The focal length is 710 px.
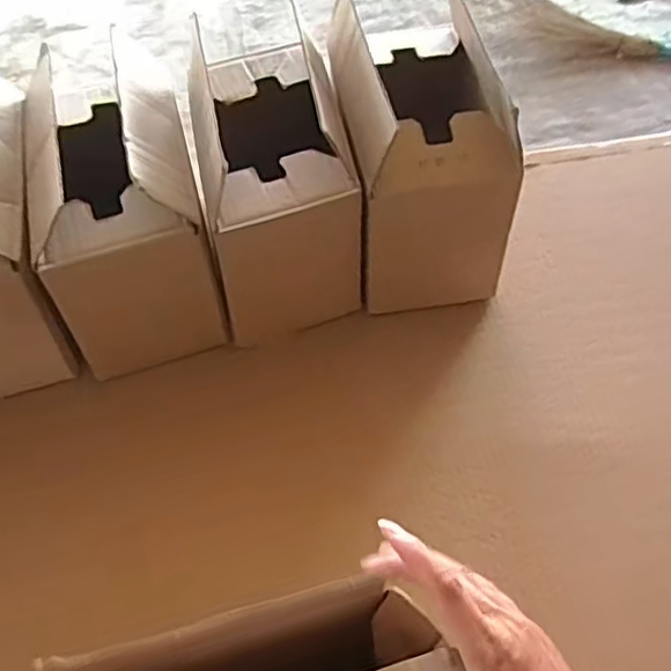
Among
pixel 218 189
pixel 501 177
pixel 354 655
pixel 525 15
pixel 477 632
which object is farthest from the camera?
pixel 525 15

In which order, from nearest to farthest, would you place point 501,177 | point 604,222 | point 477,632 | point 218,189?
point 477,632 → point 218,189 → point 501,177 → point 604,222

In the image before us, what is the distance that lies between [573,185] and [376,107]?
313 millimetres

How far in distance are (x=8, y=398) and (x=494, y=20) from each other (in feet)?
7.249

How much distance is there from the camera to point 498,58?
2.411m

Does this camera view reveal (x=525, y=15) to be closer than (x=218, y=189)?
No

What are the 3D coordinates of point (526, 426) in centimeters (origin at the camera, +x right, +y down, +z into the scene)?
(17.5, 8.3, 64.1)

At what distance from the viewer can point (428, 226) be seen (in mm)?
643

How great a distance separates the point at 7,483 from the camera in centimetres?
68.0

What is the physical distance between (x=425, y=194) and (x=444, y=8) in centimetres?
228.6

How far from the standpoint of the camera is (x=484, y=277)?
0.682 metres

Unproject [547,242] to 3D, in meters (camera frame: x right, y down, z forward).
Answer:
(0.224, -0.098, 0.746)

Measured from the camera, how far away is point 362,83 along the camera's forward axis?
60.2 centimetres

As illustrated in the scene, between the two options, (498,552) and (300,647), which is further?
(498,552)

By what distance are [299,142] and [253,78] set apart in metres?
0.110

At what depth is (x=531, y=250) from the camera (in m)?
0.738

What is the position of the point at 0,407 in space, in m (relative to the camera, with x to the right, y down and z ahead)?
(-0.318, 0.069, 0.675)

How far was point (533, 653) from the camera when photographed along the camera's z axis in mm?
332

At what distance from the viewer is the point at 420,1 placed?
2667 millimetres

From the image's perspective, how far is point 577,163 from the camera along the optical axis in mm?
809

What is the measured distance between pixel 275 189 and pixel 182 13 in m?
2.364

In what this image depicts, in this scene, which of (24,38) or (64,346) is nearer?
(64,346)

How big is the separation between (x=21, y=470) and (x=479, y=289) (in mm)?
479
